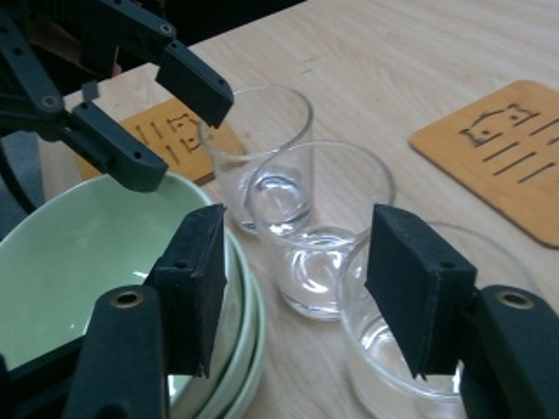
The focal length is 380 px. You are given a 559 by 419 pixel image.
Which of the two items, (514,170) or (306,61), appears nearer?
(514,170)

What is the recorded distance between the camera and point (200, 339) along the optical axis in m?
0.07

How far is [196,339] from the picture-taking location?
0.07 m

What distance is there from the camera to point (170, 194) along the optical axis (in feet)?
0.61

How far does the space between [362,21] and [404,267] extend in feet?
1.57

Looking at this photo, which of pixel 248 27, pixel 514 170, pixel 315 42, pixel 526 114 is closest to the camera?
pixel 514 170

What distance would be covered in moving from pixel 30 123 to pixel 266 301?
0.17 metres

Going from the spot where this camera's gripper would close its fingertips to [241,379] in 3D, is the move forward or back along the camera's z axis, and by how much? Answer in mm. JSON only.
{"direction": "forward", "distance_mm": 35}

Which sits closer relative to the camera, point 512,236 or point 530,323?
point 530,323

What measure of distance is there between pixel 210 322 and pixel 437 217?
0.753 ft

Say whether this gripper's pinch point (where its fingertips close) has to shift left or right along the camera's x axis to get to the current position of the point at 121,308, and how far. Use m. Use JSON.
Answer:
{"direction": "left", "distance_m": 0.032}

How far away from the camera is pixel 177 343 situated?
0.07 metres

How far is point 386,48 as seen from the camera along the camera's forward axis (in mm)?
432

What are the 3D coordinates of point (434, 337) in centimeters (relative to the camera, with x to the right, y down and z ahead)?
(3.0, 2.5, 7.5)

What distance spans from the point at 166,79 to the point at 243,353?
0.438 feet

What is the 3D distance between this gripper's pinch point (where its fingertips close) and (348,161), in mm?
117

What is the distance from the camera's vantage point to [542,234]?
0.25 meters

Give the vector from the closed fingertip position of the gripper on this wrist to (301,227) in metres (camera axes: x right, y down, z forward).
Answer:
(0.010, 0.007, 0.159)

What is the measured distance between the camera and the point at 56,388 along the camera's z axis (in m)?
0.06

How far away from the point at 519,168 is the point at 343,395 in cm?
21.0

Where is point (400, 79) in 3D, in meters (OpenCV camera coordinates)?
(0.123, -0.132, 0.388)

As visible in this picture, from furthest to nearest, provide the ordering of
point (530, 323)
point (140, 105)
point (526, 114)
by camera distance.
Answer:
point (140, 105) > point (526, 114) > point (530, 323)

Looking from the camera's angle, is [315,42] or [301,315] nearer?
[301,315]

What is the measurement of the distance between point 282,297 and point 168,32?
0.544ft

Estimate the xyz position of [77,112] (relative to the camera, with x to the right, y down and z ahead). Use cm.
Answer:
(-7.7, -3.7, 14.1)

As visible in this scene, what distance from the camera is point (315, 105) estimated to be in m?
0.38

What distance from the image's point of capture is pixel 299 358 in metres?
0.22
